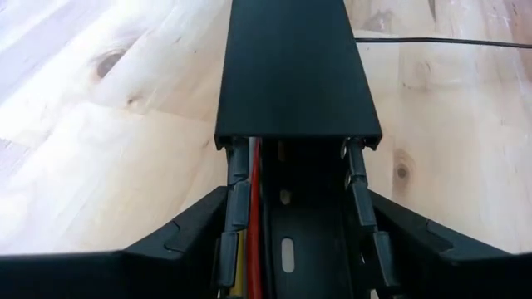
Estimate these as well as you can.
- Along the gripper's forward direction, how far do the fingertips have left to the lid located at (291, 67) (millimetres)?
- 10 mm or so.
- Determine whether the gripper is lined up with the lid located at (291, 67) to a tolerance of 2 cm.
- no
